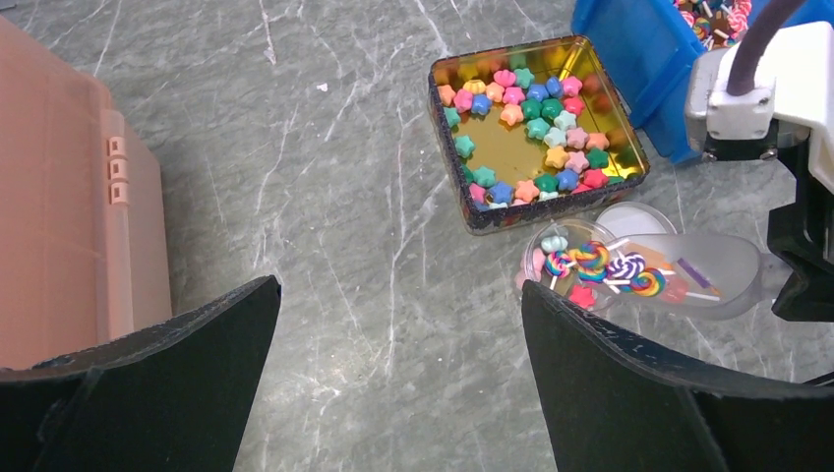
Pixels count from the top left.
Q1. Relative to the gripper, how far over to the left or right is the salmon-pink plastic box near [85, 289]? Measure in m. Roughly is fine.
A1. left by 0.20

Q2. Euclidean distance, fingertips → the square gold metal tin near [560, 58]? Measure in m. Roughly is fine. Digits only.
A2. 0.41

Q3. left or right for the blue plastic bin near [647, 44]
A3. right

Q4. Determine the axial distance between the fingertips and the salmon-pink plastic box. Measure in m. Roughly is fine. Digits only.
A4. 0.06

Q5. How far away along the pointing direction is the blue plastic bin from the gripper fingertips? Measure in m. Roughly is fine. Digits only.
A5. 0.32

